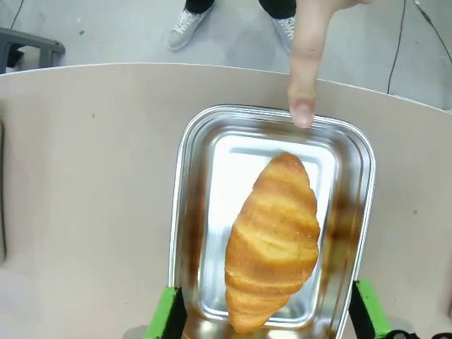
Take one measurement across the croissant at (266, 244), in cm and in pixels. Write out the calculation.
True span ≈ 6.6 cm
Endpoints: (230, 234), (317, 258)
Span in pixels = sqrt((317 - 230)^2 + (258 - 234)^2) = 90 px
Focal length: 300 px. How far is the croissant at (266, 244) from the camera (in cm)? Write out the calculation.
Depth = focal length * true span / span in pixels = 300 * 6.6 / 90 = 22.0 cm
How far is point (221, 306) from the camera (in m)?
0.262
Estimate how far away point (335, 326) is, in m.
0.214
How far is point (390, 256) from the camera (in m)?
0.255
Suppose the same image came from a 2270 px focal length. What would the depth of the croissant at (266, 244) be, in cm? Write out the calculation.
Depth = focal length * true span / span in pixels = 2270 * 6.6 / 90 = 166.5 cm
